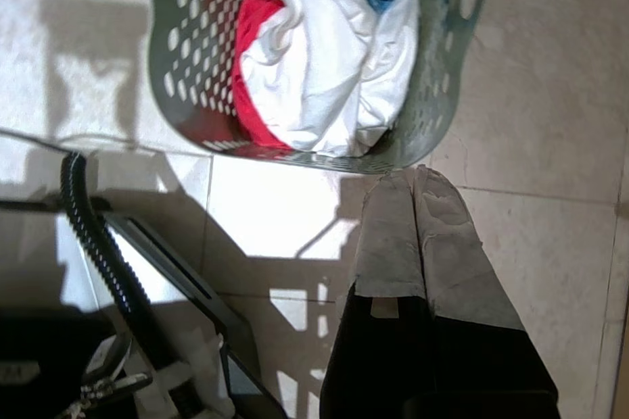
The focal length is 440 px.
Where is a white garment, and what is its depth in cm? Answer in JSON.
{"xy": [329, 57], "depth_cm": 52.7}
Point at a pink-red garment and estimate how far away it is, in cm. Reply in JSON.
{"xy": [260, 5], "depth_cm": 55.4}
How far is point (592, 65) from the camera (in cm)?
73.9
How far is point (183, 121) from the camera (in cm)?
41.2
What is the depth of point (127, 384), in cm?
38.7
